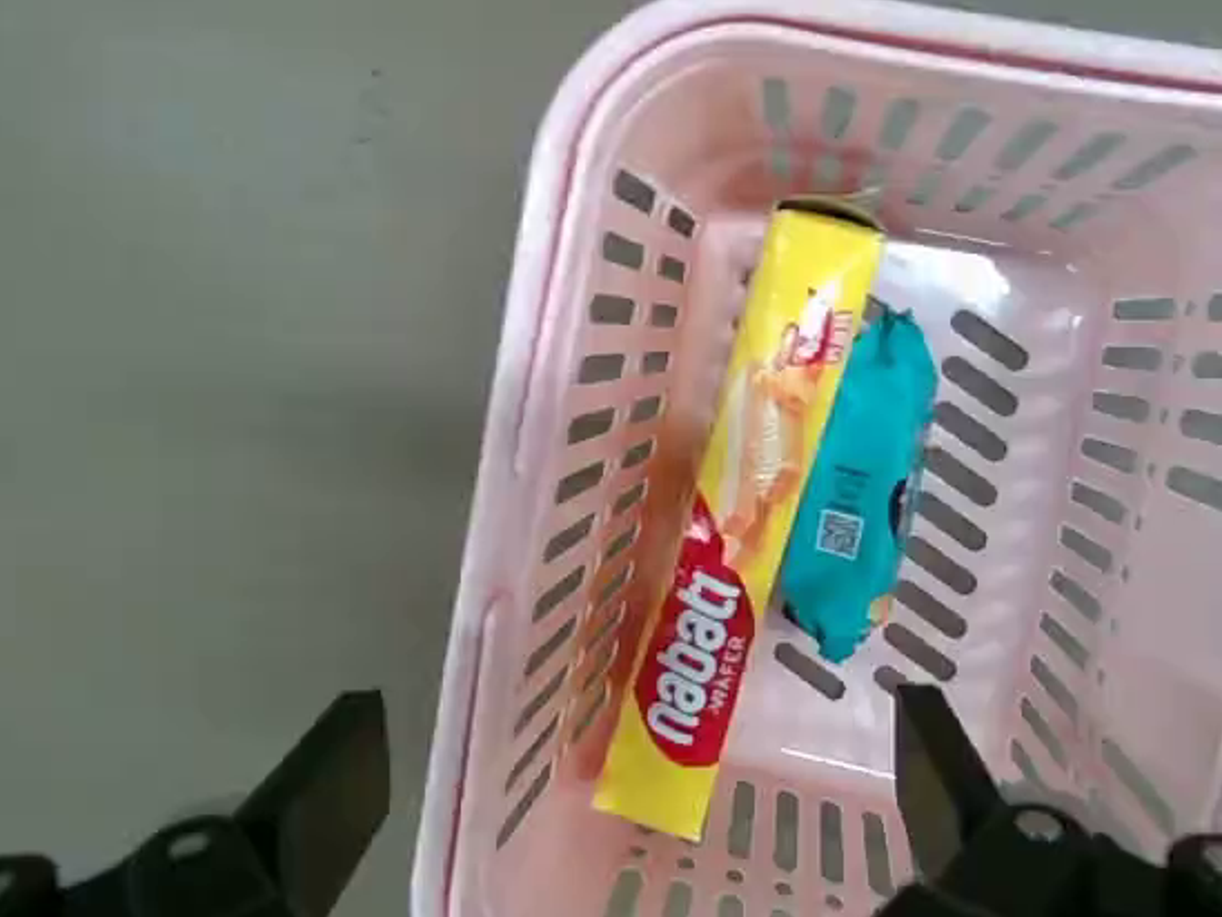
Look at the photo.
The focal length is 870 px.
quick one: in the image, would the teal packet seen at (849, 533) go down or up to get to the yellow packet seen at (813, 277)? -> up
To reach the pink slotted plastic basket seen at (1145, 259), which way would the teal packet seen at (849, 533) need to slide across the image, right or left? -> right
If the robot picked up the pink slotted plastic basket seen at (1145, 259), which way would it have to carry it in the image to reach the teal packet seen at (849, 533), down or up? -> down
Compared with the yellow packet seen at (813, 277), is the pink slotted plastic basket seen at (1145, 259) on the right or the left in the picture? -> right
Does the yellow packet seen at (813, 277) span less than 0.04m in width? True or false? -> True.
